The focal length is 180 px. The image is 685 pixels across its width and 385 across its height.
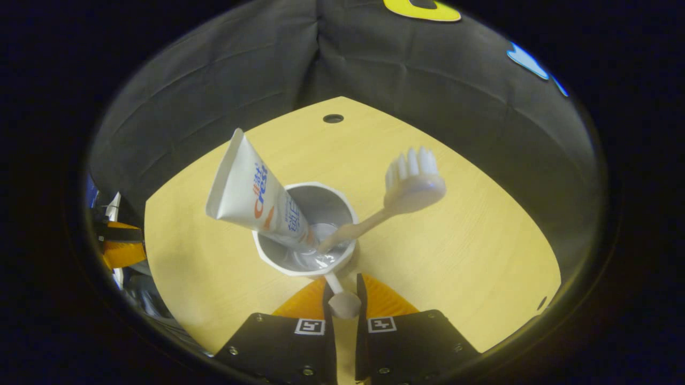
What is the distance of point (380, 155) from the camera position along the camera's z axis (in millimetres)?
390

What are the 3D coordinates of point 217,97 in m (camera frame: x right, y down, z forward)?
(-0.708, -0.639, 0.605)

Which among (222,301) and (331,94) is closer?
(222,301)

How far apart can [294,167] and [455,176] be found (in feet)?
1.252

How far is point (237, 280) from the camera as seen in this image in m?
0.223

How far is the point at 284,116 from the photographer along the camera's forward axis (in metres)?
0.534

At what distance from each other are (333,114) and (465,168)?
1.471 feet

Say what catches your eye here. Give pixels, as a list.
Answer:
- cup (267,256)

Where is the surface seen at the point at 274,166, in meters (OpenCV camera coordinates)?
(-0.165, -0.084, 0.382)

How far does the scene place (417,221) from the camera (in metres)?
0.286

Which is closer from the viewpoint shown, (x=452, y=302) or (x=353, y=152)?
(x=452, y=302)

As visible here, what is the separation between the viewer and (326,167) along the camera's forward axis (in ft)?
1.215

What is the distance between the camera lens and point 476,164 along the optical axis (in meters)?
0.386

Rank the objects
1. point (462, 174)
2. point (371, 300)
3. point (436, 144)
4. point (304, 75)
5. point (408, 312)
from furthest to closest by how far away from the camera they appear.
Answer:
point (304, 75) → point (436, 144) → point (462, 174) → point (371, 300) → point (408, 312)

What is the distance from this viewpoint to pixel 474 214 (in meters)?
0.284

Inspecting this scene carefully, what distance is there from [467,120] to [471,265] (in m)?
0.412

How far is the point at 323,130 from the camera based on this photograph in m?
0.464

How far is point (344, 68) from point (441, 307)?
3.106ft
